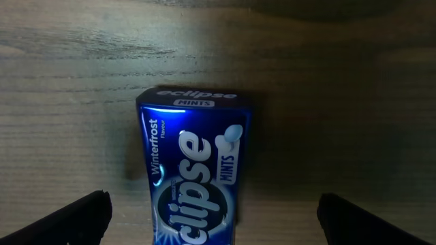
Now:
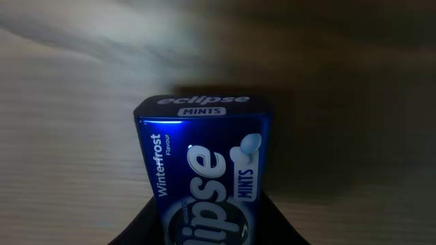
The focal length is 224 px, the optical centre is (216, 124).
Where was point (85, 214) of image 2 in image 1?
[32, 214]
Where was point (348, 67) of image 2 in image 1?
[278, 45]
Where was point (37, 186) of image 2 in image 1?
out of view
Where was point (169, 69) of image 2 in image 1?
[91, 58]
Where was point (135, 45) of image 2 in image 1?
[51, 34]
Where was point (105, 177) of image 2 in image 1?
[46, 175]
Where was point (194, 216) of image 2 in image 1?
on the gripper
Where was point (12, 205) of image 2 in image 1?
out of view
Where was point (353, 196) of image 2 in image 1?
[307, 185]
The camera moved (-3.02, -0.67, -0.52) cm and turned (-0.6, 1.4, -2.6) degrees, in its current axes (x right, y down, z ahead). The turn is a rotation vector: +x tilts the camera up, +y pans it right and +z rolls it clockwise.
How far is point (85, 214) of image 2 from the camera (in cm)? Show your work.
Match in image 1: (32, 214)
Lens distortion: small
With the camera's turn undone = (32, 214) rotated by (0.6, -1.4, 2.6) degrees = (19, 204)
Disparity in x = 19 - 85 = -66 px
Pixels from centre = 19 - 216 = -197 px
Depth = (focal length * move right - pixels from centre * move ahead) / disparity = (224 * (-3.02) - (-197) * (-0.52)) / (-66) = (-676.48 - 102.44) / (-66) = -778.92 / (-66) = 11.8 cm
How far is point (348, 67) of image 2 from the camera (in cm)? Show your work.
Match in image 1: (278, 45)
Lens distortion: small
With the camera's turn undone = (278, 45) rotated by (0.6, -1.4, 2.6) degrees = (276, 46)
Disparity in x = 276 - 348 = -72 px
Pixels from centre = 276 - 216 = 60 px
Depth = (focal length * move right - pixels from centre * move ahead) / disparity = (224 * (-3.02) - 60 * (-0.52)) / (-72) = (-676.48 - (-31.2)) / (-72) = -645.28 / (-72) = 9.0 cm
